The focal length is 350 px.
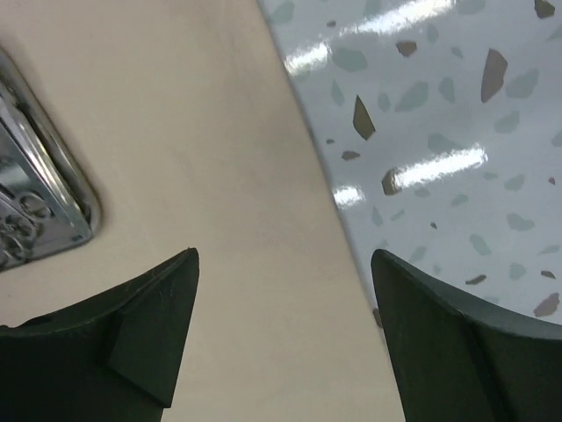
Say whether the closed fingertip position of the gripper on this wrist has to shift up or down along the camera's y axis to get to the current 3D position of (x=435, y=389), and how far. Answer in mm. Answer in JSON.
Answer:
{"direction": "down", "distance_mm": 26}

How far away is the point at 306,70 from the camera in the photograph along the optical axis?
207 millimetres

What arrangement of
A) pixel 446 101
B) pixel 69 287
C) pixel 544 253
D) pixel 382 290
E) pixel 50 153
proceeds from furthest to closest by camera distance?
pixel 69 287 → pixel 50 153 → pixel 544 253 → pixel 446 101 → pixel 382 290

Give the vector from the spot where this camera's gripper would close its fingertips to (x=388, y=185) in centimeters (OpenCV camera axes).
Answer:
(6.8, -3.8, 7.8)

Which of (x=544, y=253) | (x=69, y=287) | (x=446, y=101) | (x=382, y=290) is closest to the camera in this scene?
(x=382, y=290)

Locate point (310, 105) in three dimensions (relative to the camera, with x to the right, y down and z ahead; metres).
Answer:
(0.014, -0.069, 0.215)

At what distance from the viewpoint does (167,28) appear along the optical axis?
20.9 cm

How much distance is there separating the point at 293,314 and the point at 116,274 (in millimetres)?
157

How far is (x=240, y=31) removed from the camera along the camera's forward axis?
203 millimetres

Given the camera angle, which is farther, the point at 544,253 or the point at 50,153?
the point at 50,153

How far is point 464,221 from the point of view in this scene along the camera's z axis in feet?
0.751

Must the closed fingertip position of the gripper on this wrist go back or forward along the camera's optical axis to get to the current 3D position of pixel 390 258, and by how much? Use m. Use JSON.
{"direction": "back", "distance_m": 0.019}

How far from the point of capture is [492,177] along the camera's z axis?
0.703ft

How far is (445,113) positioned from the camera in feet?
0.669

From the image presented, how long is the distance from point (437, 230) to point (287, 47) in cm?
15.3

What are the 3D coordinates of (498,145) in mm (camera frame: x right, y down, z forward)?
(127, -43, 206)

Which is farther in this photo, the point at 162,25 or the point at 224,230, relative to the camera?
the point at 224,230

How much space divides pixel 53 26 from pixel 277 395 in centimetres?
33.9

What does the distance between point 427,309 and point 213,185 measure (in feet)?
0.610

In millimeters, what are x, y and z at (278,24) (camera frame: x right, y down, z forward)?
(-5, -111, 199)

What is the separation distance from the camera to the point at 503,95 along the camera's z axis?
0.640 feet

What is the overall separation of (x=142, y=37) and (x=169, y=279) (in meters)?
0.173

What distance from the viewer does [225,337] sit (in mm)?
306

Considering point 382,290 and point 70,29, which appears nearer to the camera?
point 382,290

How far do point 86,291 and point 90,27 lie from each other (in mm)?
218

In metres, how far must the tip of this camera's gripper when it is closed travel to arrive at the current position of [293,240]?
0.106

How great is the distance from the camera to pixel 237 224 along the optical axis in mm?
257
